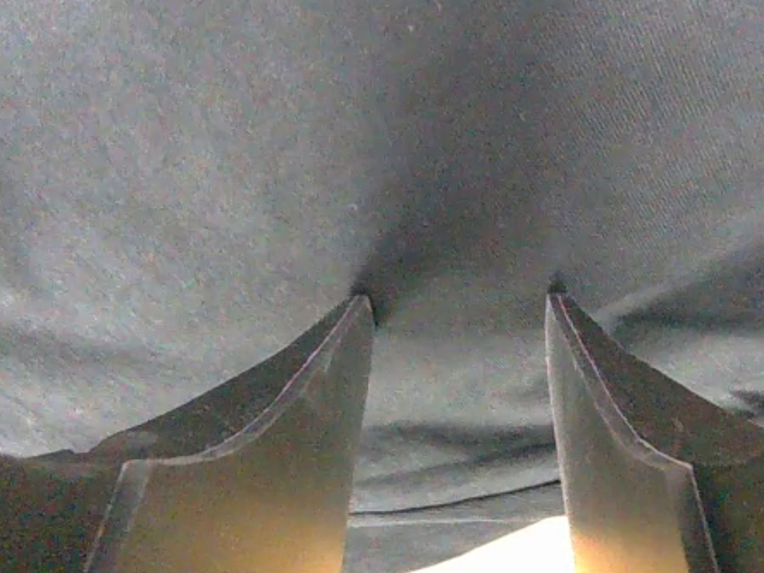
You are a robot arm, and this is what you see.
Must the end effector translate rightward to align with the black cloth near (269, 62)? No.
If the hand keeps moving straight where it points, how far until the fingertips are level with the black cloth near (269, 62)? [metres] 0.015
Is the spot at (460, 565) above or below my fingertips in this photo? Below.
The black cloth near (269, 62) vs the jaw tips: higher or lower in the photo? Higher.
